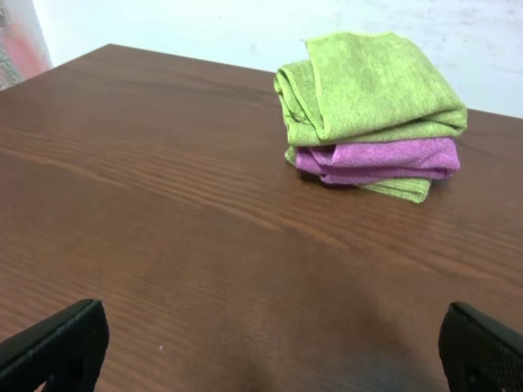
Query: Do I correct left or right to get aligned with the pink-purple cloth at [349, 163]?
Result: right
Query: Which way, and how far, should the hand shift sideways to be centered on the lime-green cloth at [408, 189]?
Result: right: 5.4 in
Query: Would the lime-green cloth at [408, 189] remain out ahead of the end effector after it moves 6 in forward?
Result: yes
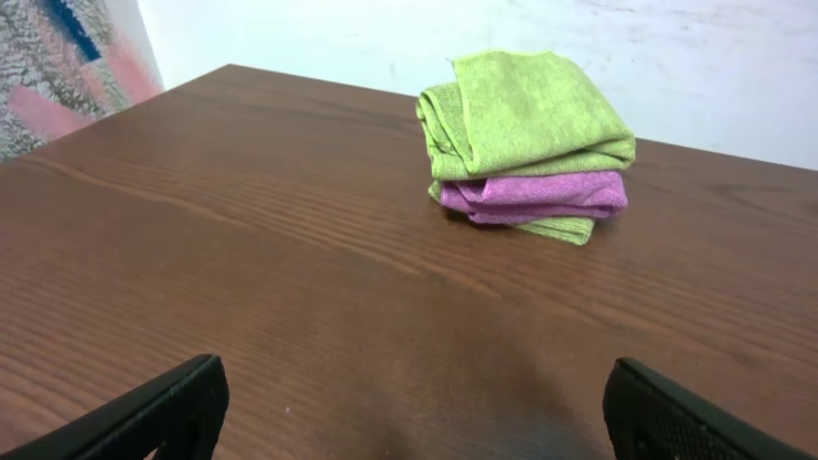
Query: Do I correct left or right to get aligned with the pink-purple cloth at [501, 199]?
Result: right
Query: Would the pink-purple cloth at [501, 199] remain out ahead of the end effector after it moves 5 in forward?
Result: yes
